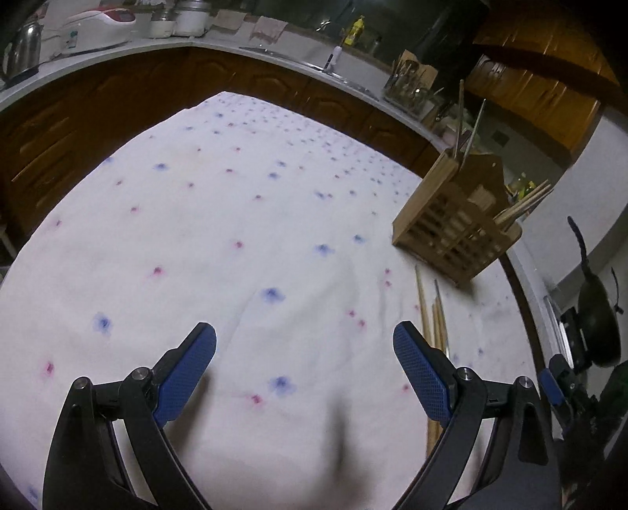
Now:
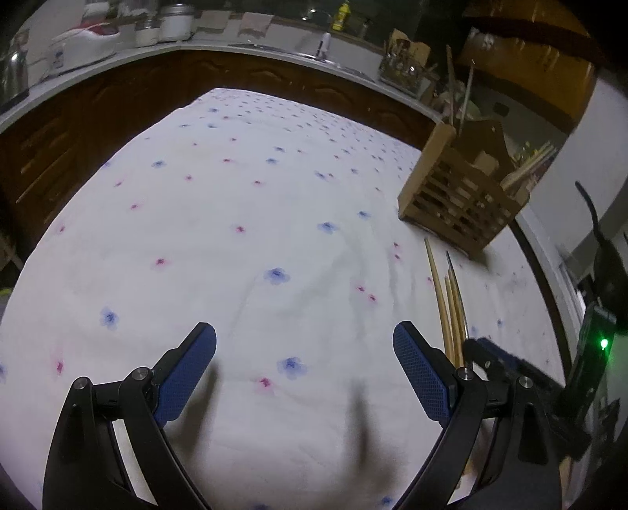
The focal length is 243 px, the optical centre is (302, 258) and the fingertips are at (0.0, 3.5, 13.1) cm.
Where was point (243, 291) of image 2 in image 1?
[238, 308]
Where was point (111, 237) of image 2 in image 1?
[108, 239]
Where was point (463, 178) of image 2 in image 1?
[459, 210]
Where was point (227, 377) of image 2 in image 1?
[219, 391]
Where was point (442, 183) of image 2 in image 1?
[438, 214]
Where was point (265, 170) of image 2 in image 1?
[267, 184]
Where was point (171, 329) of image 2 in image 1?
[165, 341]
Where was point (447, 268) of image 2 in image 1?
[435, 296]
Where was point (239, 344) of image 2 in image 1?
[232, 360]
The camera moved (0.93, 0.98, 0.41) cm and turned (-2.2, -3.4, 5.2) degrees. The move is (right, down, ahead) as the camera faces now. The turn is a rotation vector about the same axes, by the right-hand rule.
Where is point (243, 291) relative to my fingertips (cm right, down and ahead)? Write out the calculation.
Match in image 1: (238, 308)
Lens distortion: small
Without the rotation = (238, 308) rotated by (2.2, 3.4, -5.2) degrees = (258, 303)
Disparity in x = 258 - 243 = 15 px
Pixels from centre = 258 - 302 = -44 px
Depth = (focal length · move right - pixels from centre · move ahead) / disparity = (243 · 0.93 - (-44) · 0.41) / 15 = (225.99 - (-18.04)) / 15 = 244.03 / 15 = 16.3 cm
Right of the camera = (x - centre x) · depth / focal length = (243 - 302) · 16.3 / 243 = -4.0 cm
Down from the camera = (y - centre y) · depth / focal length = (291 - 258) · 16.3 / 243 = 2.2 cm
Offset = (right, down, depth) - fingertips = (-4.0, 2.2, 16.3) - (0.0, 3.5, 13.1) = (-4.0, -1.3, 3.2) cm
Between the fingers? no
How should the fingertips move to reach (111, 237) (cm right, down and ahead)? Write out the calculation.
Match in image 1: (108, 239)
Lens distortion: large, but it has little effect on this depth
Without the rotation = (108, 239) rotated by (2.2, 3.4, -5.2) degrees = (129, 247)
Disparity in x = 129 - 111 = 18 px
Pixels from centre = 129 - 302 = -173 px
Depth = (focal length · move right - pixels from centre · move ahead) / disparity = (243 · 0.93 - (-173) · 0.41) / 18 = (225.99 - (-70.93)) / 18 = 296.92 / 18 = 16.5 cm
Right of the camera ≈ -16.9 cm
Down from the camera ≈ -1.8 cm
Offset = (right, down, depth) - fingertips = (-16.9, -1.8, 16.5) - (0.0, 3.5, 13.1) = (-16.9, -5.3, 3.4) cm
Between the fingers? no
